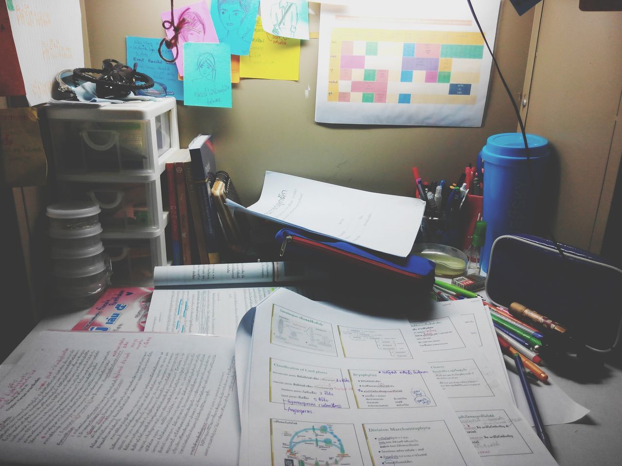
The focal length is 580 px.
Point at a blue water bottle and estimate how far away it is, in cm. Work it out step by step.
Pixel: (510, 185)
Edges: (487, 271), (521, 134)
Size in pixels = √((521 - 487)² + (271 - 134)²) = 141 px
True size ≈ 18.3 cm
Depth = focal length × true size / size in pixels = 580 × 18.3 / 141 = 75.3 cm
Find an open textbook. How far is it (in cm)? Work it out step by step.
Pixel: (219, 293)
Edges: (148, 312), (320, 270)
Size in pixels = √((320 - 148)² + (312 - 270)²) = 177 px
True size ≈ 21.6 cm
Depth = focal length × true size / size in pixels = 580 × 21.6 / 177 = 70.8 cm
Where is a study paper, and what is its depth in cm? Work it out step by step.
Pixel: (341, 212)
Edges: (227, 199), (417, 229)
Size in pixels = √((417 - 227)² + (229 - 199)²) = 192 px
True size ≈ 26.4 cm
Depth = focal length × true size / size in pixels = 580 × 26.4 / 192 = 79.8 cm
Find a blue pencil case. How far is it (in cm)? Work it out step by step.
Pixel: (359, 264)
Edges: (275, 239), (431, 285)
Size in pixels = √((431 - 275)² + (285 - 239)²) = 163 px
True size ≈ 19.4 cm
Depth = focal length × true size / size in pixels = 580 × 19.4 / 163 = 69.0 cm
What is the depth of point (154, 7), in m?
0.780
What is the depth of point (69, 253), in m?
0.665
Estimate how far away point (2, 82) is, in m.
0.590
